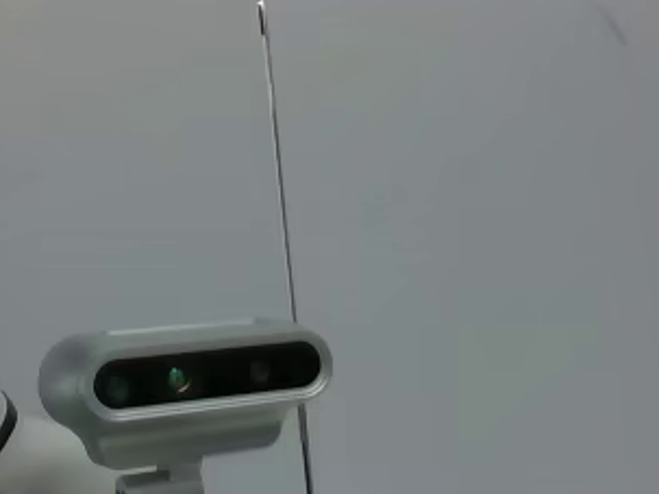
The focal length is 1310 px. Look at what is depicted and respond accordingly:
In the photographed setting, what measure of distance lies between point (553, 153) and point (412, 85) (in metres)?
0.106

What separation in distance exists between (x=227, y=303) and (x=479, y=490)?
0.209 meters

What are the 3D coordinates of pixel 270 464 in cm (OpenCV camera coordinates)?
(-3.8, 14.2, 85.4)

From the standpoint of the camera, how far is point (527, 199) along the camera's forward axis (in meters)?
0.881

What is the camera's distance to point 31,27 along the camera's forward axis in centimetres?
84.2

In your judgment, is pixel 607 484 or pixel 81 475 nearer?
pixel 81 475

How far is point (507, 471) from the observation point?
875 millimetres

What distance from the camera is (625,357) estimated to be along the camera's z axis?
0.889 meters

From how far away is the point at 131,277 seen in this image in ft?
2.770

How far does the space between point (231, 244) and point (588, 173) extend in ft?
0.803

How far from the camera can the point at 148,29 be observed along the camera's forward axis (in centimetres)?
85.1

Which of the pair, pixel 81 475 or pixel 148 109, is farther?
pixel 148 109

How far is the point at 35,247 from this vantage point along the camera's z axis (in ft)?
2.743

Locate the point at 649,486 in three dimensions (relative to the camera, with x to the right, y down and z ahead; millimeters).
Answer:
(217, 162, 889)

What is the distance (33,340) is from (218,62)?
0.702ft

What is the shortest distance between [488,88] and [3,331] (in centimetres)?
35.3

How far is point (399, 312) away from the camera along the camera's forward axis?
2.846 ft

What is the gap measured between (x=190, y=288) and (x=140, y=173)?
81 millimetres

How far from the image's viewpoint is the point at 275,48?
0.861 m

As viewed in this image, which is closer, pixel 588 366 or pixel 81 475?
pixel 81 475

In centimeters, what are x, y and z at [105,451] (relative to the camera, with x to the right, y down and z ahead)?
(-6.8, 6.2, 39.7)
